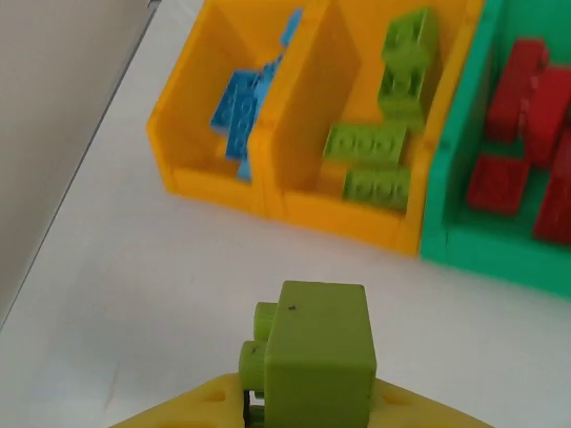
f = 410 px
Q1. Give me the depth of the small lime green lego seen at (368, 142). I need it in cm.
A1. 33.5cm

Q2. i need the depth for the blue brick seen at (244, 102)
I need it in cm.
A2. 36.8cm

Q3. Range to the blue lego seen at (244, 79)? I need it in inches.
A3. 15.4in

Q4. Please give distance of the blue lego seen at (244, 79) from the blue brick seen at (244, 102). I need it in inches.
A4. 1.6in

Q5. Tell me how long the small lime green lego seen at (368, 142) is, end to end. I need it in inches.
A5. 2.6in

